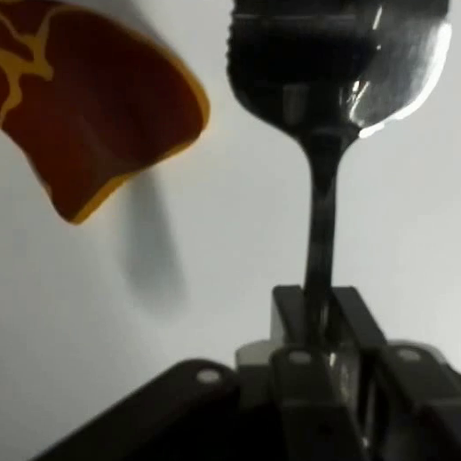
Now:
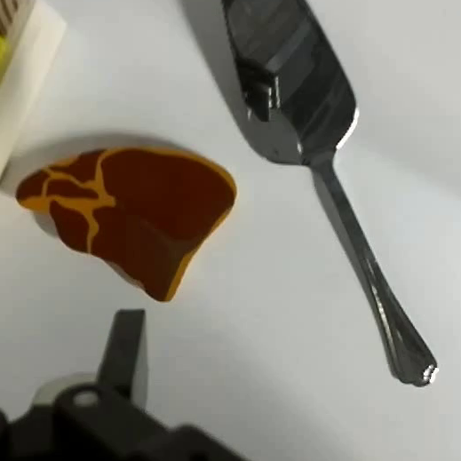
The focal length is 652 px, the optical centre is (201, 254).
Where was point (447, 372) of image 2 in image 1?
hidden
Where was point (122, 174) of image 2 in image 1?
[71, 43]
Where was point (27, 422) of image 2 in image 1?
on the gripper
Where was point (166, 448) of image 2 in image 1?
on the gripper
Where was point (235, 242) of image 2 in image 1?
[184, 187]
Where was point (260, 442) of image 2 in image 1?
hidden
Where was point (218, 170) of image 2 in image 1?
[194, 88]
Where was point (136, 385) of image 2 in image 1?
on the gripper
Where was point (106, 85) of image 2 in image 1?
out of view
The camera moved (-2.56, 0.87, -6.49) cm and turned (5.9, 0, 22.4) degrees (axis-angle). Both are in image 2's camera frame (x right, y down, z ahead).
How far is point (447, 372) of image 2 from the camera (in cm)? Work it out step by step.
Same point in image 1: hidden, so can't triangulate
Depth by eye ≈ 31.3 cm
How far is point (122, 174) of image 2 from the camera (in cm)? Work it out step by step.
Same point in image 1: (71, 43)
Lens distortion: small
Without the rotation = (71, 43) rotated by (-5.9, 0, -22.4) degrees = (18, 177)
Disparity in x = 18 - 122 = -104 px
Pixels from centre = 18 - 201 = -183 px
Depth = (focal length * move right - pixels from centre * move ahead) / disparity = (652 * (-2.56) - (-183) * (-6.49)) / (-104) = (-1669.12 - 1187.67) / (-104) = -2856.79 / (-104) = 27.5 cm
